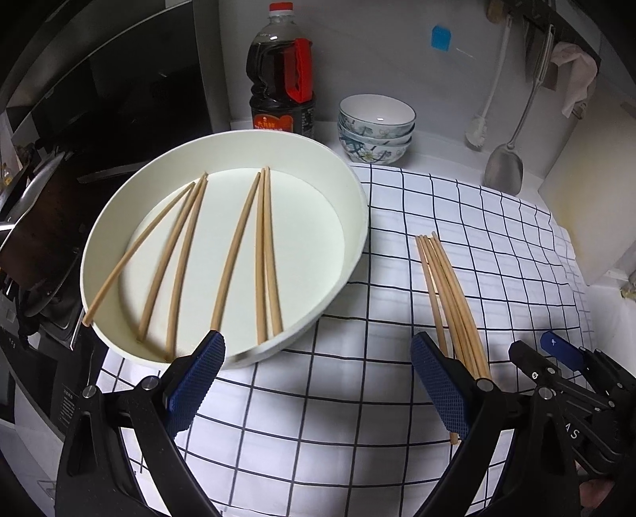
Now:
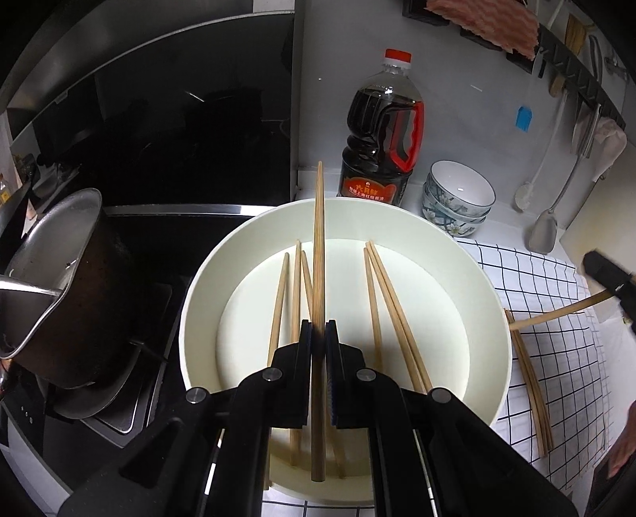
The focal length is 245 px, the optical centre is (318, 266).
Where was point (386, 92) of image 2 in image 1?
[271, 38]
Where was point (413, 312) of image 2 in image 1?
[284, 223]
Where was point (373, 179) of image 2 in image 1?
[268, 114]
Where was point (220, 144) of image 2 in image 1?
[158, 109]
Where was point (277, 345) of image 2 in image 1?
[161, 249]
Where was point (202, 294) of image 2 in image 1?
[115, 211]
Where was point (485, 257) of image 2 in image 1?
[409, 185]
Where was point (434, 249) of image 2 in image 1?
[317, 164]
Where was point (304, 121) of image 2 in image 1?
[230, 80]
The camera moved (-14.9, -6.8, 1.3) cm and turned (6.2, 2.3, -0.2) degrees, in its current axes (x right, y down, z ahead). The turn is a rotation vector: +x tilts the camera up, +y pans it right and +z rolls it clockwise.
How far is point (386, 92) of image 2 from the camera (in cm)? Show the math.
Same point in image 1: (271, 38)
Lens distortion: too large to triangulate
Depth ~ 22.1 cm
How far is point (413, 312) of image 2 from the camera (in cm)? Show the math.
Same point in image 1: (284, 223)
Lens distortion: too large to triangulate
Depth ~ 24.7 cm
